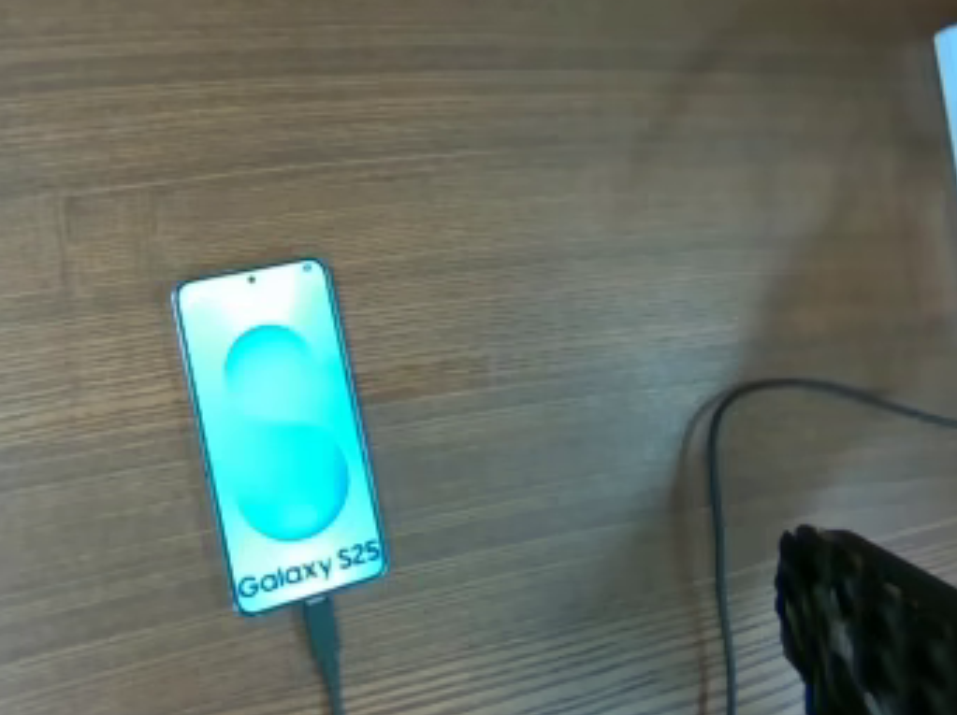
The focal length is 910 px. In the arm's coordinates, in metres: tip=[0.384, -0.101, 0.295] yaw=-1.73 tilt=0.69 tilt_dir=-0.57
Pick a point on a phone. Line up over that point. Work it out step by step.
Phone: at (262, 349)
Where the gripper would land: (147, 444)
Offset right in the picture ≈ 0.047 m
Offset up in the picture ≈ 0.041 m
Picture right, in the arm's axes = (cos(yaw), sin(yaw)) = (cos(-1.73), sin(-1.73)) = (-0.159, -0.987)
Picture up, in the arm's axes = (-sin(yaw), cos(yaw)) = (0.987, -0.159)
Move = offset right * picture right + offset up * picture up = 0.047 * (-0.159, -0.987) + 0.041 * (0.987, -0.159) = (0.033, -0.053) m
New position = tip + move = (0.384, -0.101) + (0.033, -0.053) = (0.417, -0.154) m
Distance to move = sqrt(0.033^2 + (-0.053)^2) = 0.062 m
Lined up before moving (within 0.02 m)? 0.062 >= 0.02, so no
